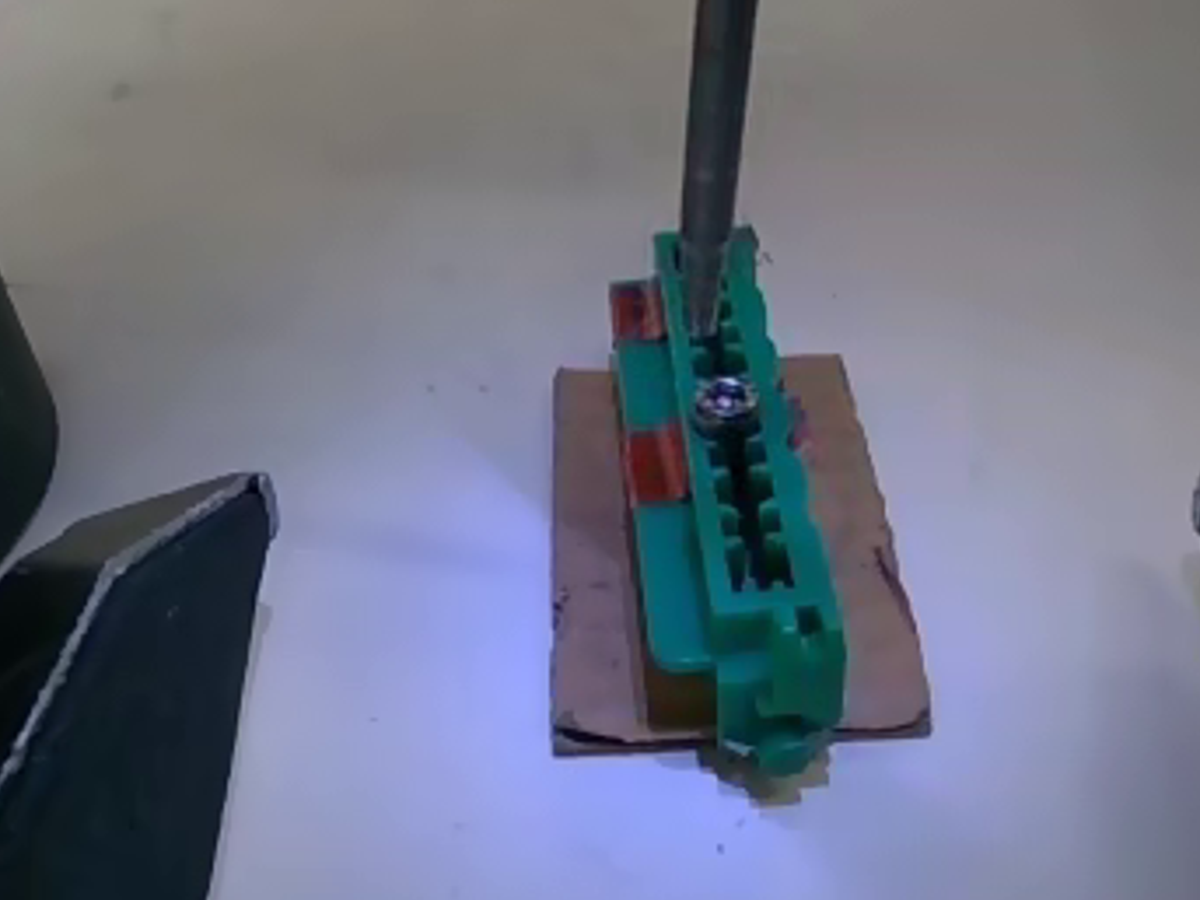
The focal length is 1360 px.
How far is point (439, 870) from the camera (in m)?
0.092
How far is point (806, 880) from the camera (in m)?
0.091
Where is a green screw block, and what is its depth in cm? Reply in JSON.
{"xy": [739, 586], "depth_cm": 9.4}
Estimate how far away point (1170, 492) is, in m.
0.112
